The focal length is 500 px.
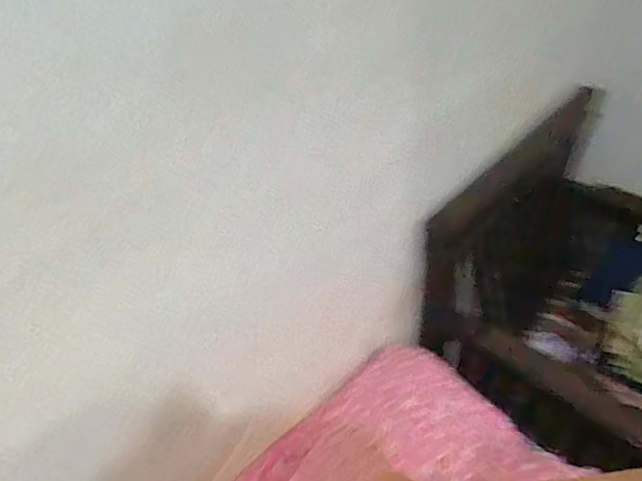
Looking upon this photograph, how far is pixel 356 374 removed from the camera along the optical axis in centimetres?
92.8

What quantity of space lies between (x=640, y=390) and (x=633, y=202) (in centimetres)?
53.2

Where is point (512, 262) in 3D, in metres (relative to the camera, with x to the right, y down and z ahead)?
(0.496, 0.057, 1.250)

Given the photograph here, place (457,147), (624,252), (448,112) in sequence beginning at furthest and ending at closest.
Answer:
(624,252) → (457,147) → (448,112)

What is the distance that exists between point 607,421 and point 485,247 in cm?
51.2

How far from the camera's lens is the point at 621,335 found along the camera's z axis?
2.731 feet

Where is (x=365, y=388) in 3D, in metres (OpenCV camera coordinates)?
(0.079, 0.256, 0.856)

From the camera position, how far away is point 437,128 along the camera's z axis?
2.695 ft

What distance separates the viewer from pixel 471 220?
1.217m

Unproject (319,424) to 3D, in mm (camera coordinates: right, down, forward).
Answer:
(1, 309, 837)

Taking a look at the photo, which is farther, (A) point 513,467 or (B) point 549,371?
(B) point 549,371

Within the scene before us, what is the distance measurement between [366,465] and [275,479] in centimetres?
15.5

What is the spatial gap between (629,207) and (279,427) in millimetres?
950

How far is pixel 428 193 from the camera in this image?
898 mm

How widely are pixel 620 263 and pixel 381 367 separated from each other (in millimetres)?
684

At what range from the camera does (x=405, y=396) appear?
32.12 inches

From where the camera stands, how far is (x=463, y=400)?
2.697ft

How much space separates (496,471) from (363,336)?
1.063 feet

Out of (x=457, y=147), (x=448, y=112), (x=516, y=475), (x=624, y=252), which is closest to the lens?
(x=516, y=475)

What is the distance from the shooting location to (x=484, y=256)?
1260mm

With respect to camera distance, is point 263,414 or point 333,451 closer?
point 333,451

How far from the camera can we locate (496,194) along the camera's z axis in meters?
1.183

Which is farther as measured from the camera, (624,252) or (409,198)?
(624,252)
